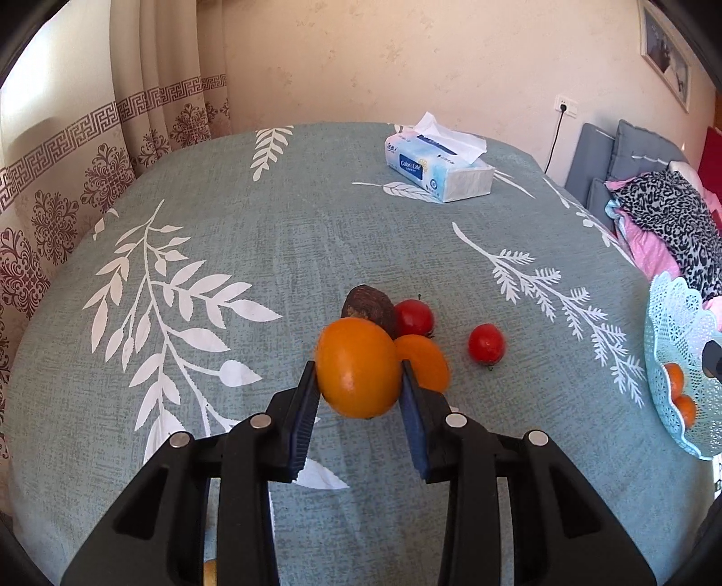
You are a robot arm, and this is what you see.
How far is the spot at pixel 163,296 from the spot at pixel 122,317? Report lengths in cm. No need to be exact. 5
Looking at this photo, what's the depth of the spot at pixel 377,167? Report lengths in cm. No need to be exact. 35
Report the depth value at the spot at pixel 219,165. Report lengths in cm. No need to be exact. 35
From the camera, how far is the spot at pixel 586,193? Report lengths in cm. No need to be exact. 102
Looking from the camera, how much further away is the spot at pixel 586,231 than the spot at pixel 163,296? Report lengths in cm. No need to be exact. 9
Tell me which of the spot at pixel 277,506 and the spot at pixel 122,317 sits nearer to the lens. spot at pixel 277,506
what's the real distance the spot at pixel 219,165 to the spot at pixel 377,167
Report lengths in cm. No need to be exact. 24
